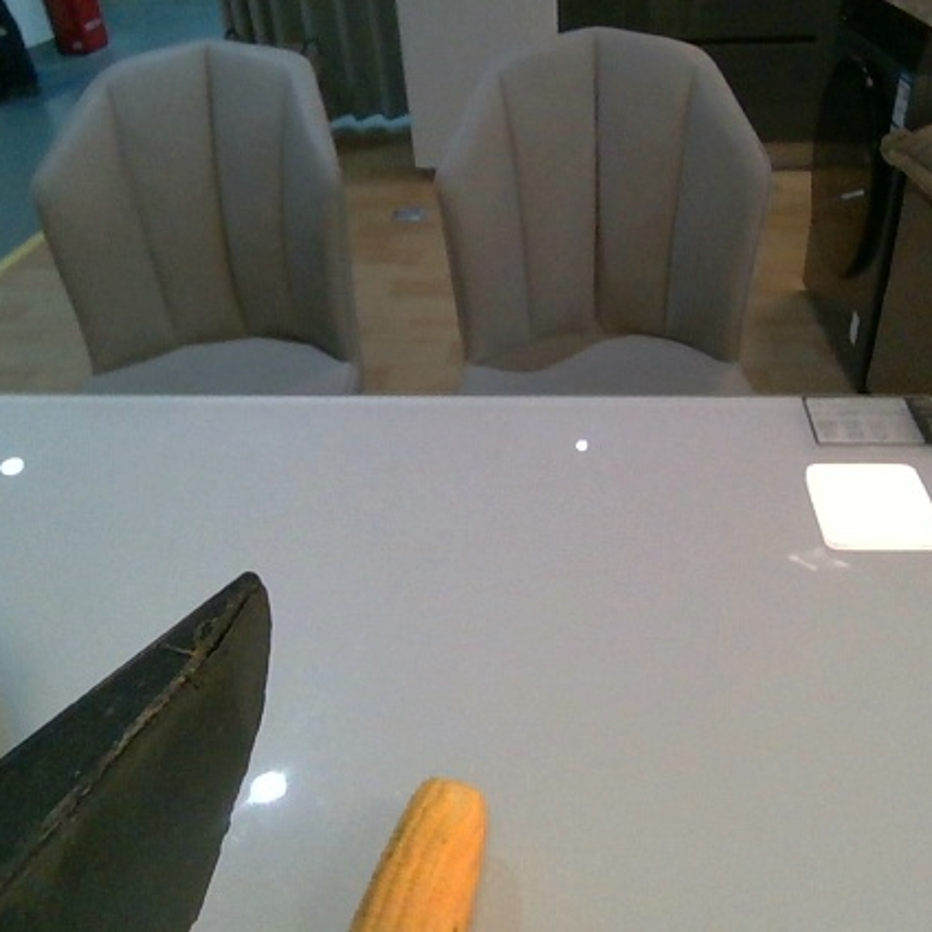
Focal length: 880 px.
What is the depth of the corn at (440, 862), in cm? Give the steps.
Real size ≈ 4.5 cm
Edge pixels: (383, 851), (482, 871)
Apparent size = √((482 − 383)² + (871 − 851)²) = 101 px
Distance = focal length × real size / apparent size = 880 × 4.5 / 101 = 39.2 cm
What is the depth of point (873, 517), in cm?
67.0
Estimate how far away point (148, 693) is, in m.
0.078
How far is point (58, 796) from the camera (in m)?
0.066
